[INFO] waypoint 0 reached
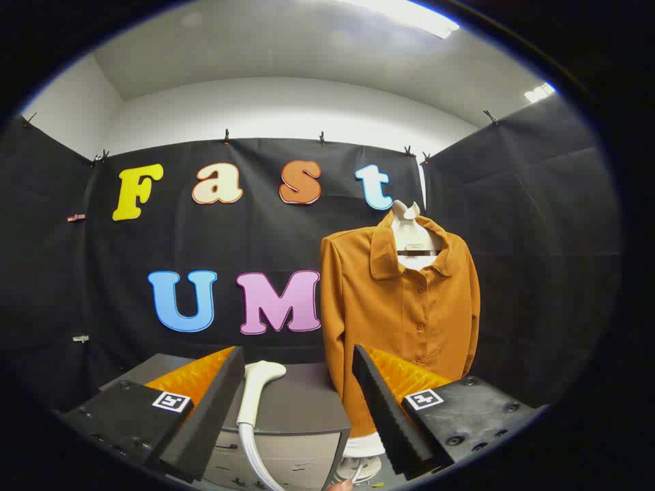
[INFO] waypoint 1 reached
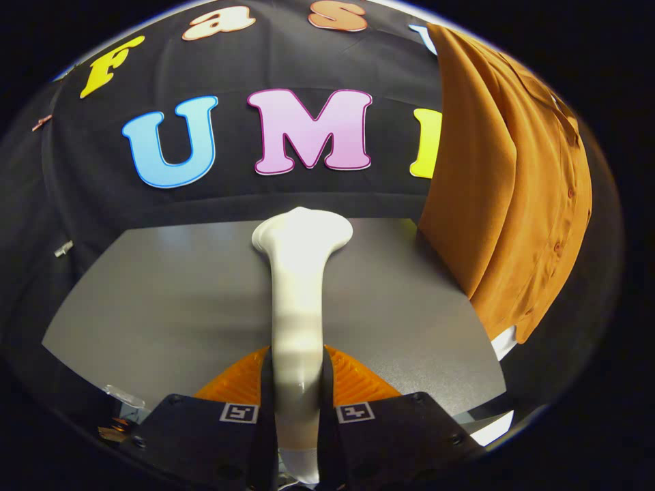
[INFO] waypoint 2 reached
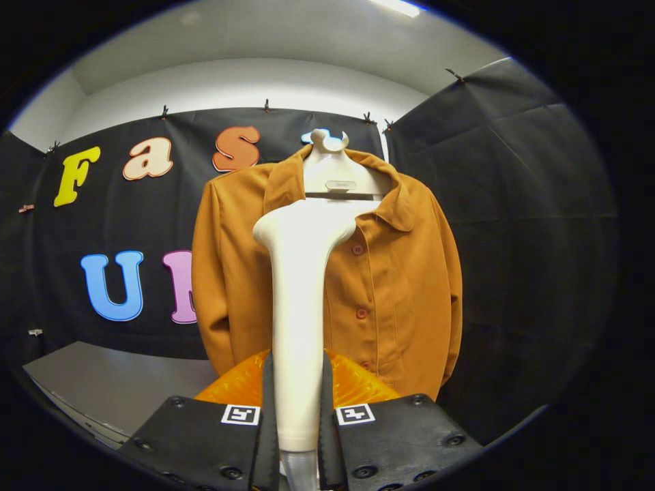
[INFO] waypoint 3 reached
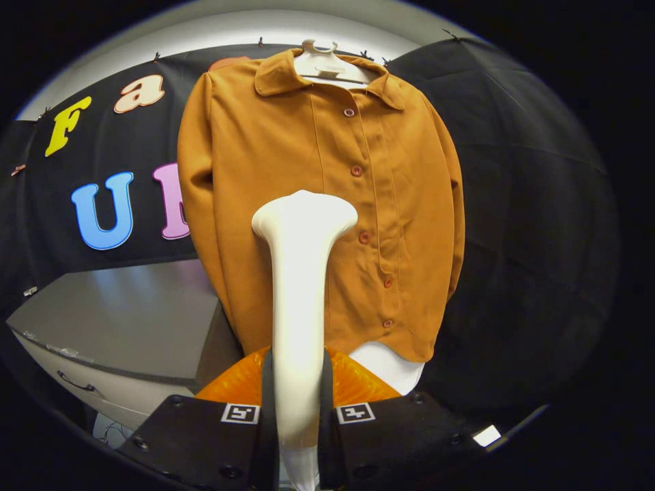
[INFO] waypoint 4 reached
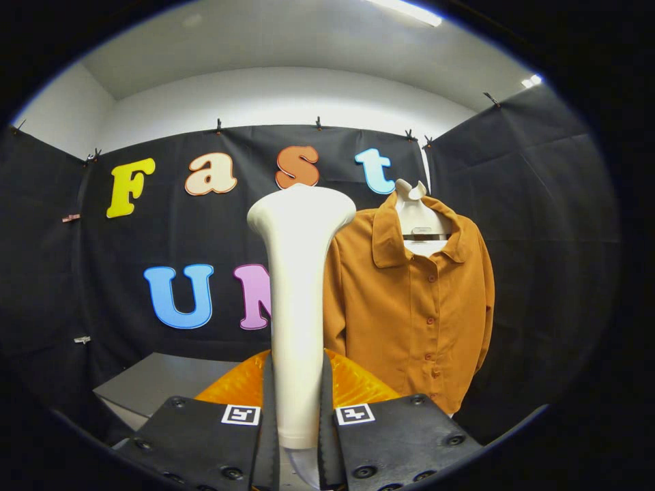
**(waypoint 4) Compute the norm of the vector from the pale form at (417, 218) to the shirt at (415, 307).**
21.3 centimetres

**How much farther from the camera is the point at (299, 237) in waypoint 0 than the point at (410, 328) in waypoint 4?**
63.4 centimetres

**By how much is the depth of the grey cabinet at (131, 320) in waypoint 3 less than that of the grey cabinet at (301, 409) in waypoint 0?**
15.1 centimetres

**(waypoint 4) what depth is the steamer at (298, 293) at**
12.3 centimetres

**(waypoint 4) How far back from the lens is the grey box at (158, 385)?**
29.6 centimetres

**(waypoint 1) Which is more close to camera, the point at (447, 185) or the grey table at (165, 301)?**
the grey table at (165, 301)

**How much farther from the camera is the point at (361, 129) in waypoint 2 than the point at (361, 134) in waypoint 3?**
90.2 centimetres

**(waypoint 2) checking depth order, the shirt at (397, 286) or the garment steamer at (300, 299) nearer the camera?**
the garment steamer

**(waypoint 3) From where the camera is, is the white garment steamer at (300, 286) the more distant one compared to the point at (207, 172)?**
no

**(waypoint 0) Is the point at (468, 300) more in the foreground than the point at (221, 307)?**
yes

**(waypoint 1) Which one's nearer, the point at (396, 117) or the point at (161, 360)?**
the point at (161, 360)

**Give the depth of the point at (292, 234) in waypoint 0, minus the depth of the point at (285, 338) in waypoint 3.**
90.6 centimetres

